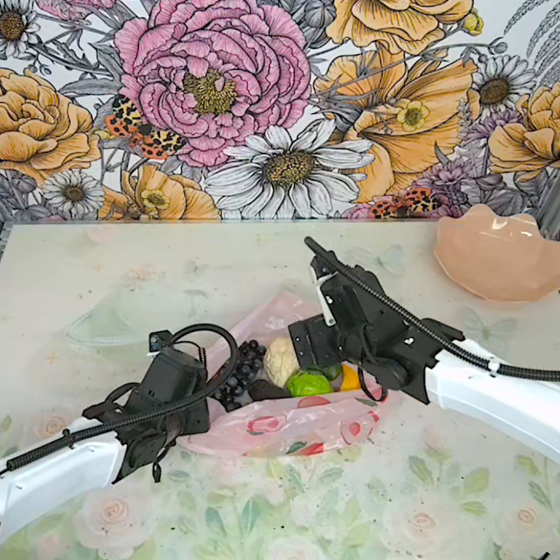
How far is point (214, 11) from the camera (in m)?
0.938
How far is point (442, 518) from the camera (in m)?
0.857
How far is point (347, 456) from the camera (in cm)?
91.5
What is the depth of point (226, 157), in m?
1.154
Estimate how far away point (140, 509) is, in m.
0.864
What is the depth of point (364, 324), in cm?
65.2
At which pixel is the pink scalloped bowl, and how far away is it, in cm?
(499, 258), 113.8 cm
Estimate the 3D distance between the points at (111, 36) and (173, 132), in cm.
20.8
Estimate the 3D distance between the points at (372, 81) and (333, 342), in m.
0.520
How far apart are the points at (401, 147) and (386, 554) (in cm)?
72.1
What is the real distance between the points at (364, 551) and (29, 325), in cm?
68.9
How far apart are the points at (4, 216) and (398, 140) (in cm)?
84.0
